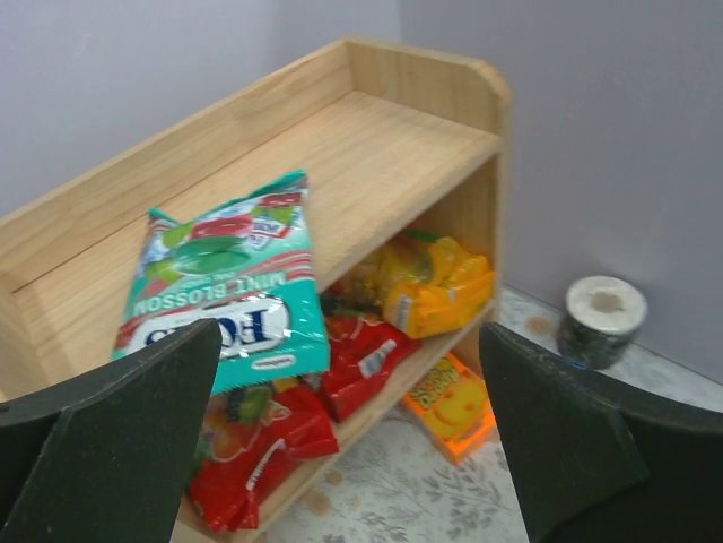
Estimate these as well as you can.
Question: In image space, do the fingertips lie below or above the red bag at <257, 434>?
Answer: In the image, the fingertips are above the red bag at <257, 434>.

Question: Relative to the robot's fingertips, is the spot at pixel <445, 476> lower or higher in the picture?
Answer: The spot at pixel <445, 476> is lower in the picture.

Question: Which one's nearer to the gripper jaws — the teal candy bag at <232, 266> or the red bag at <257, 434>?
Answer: The teal candy bag — that one's closer.

